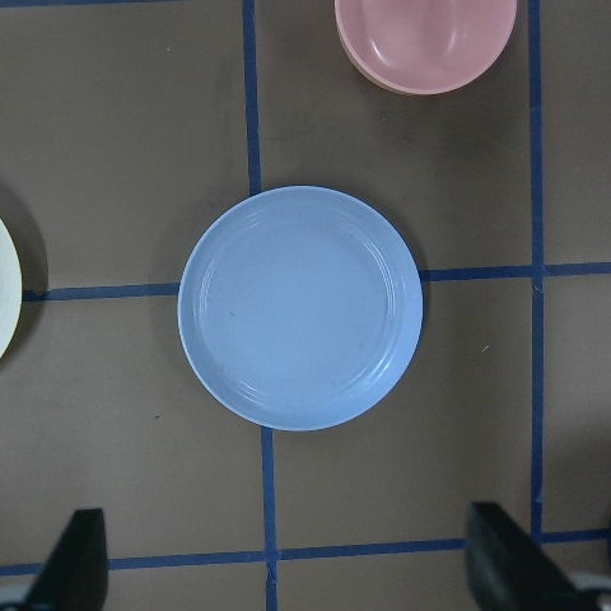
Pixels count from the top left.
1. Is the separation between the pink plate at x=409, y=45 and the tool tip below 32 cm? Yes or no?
no
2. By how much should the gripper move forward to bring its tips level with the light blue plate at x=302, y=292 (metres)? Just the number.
0.345
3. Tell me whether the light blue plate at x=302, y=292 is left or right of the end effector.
right
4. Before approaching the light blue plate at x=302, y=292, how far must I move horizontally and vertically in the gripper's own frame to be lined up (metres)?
right: 0.041, then up: 0.031
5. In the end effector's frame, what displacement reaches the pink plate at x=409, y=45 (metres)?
right: 0.127, then up: 0.233, then forward: 0.351
